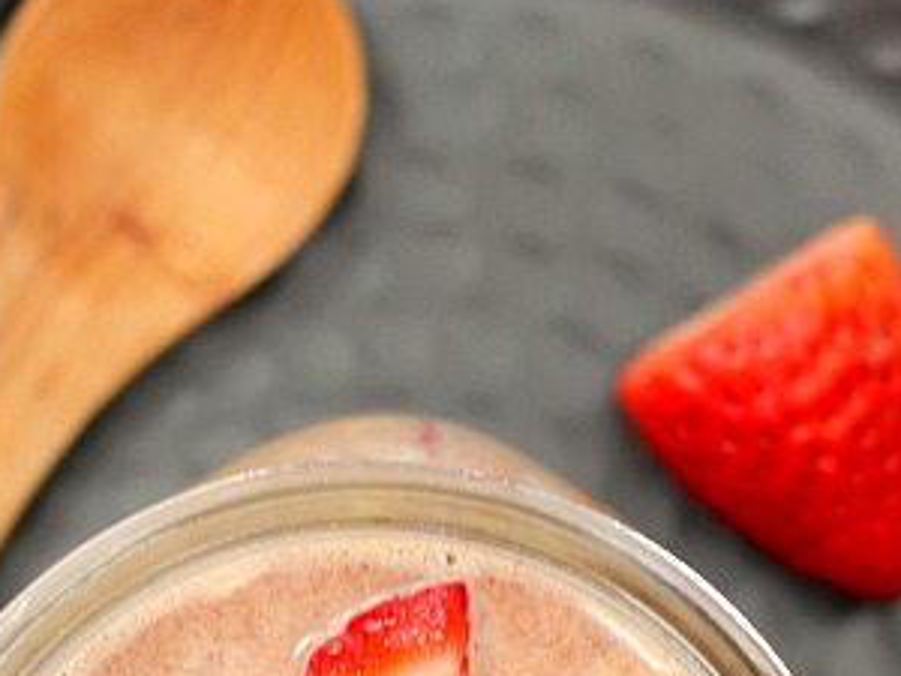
the red strawberry located at column 809, row 413 observed depth: 30.9 cm
measured distance the red strawberry located at column 809, row 413 to the spot at pixel column 337, row 283: 4.2 cm
the spot at pixel column 337, row 283 depth (from camera): 31.9 cm
the spot at pixel column 235, row 350 depth value: 31.8 cm
the spot at pixel column 836, row 551 to the spot at pixel column 235, row 350 straight line: 5.4 cm
the spot at pixel column 770, row 172 distance from lens: 32.0 cm
the spot at pixel column 836, row 551 distance to camera: 31.2 cm
